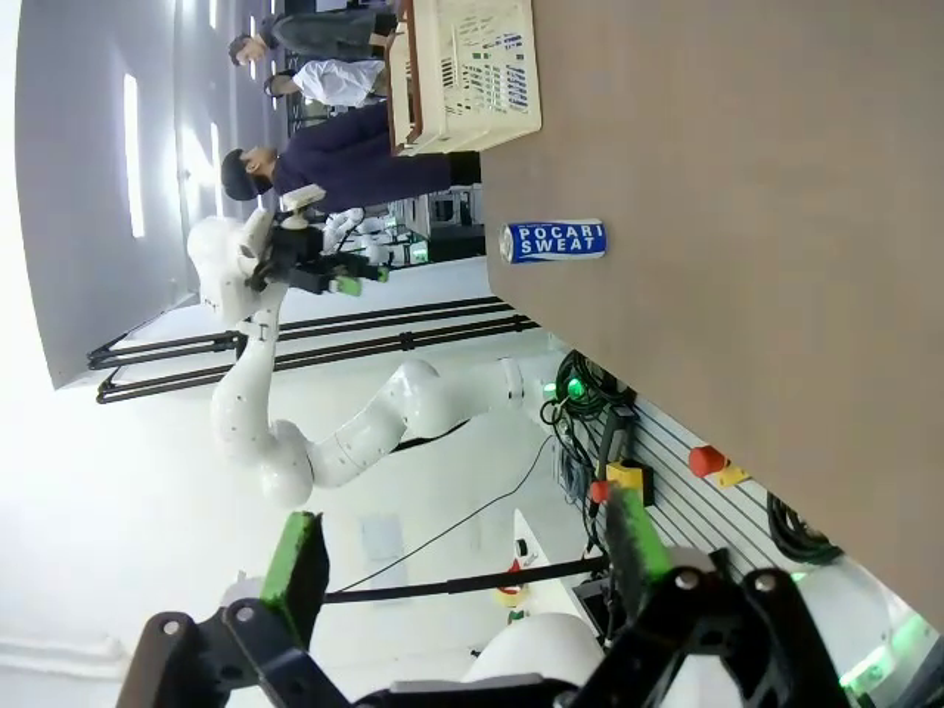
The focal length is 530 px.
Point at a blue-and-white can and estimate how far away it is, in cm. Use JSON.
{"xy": [555, 241], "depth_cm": 64.7}
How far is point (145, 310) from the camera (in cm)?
290.3
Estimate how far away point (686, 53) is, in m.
0.423
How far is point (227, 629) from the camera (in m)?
0.101
